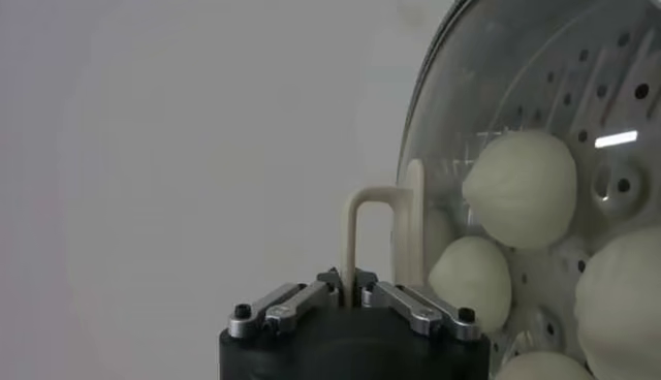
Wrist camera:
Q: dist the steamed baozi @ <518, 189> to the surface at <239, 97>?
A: ~42.1 cm.
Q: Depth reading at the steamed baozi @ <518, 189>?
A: ~18.5 cm.
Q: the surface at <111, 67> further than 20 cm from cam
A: Yes.
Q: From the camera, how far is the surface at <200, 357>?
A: ~50.0 cm.
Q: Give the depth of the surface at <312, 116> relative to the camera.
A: ~51.3 cm.
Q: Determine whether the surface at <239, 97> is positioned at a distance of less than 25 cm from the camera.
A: No.
